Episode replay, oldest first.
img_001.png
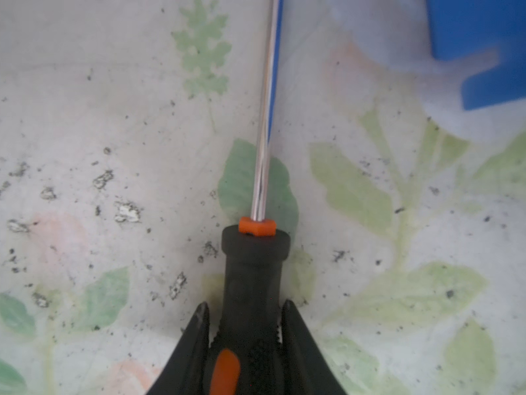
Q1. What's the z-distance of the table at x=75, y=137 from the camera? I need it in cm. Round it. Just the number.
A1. 8

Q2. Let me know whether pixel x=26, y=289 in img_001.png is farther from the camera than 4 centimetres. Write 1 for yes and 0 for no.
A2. 1

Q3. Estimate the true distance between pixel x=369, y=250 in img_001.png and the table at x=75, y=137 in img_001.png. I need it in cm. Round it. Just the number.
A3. 12

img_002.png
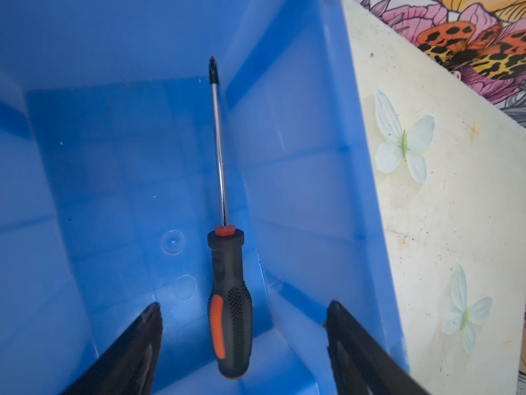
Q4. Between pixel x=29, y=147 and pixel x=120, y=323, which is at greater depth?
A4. pixel x=120, y=323

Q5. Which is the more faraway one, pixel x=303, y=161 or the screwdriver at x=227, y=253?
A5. screwdriver at x=227, y=253

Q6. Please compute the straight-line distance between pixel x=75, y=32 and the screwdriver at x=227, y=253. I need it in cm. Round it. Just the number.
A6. 12

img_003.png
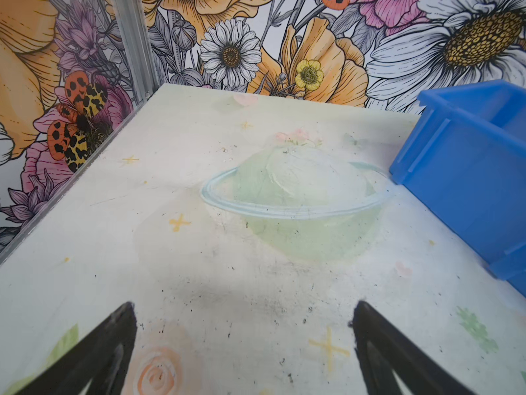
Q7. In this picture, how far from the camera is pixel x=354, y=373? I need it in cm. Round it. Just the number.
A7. 18

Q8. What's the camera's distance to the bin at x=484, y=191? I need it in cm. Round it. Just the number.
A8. 25

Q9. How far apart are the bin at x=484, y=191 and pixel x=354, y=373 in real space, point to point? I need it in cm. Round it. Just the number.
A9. 22

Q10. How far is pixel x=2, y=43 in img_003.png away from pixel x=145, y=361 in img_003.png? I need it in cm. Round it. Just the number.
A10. 34

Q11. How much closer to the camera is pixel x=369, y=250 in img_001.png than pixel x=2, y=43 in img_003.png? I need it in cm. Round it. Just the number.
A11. 12

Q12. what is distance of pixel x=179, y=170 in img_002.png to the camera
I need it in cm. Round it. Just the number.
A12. 15

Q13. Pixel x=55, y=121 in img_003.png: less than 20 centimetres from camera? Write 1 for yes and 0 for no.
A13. 0

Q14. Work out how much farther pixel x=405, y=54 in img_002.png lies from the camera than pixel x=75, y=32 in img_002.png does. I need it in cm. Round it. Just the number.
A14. 18

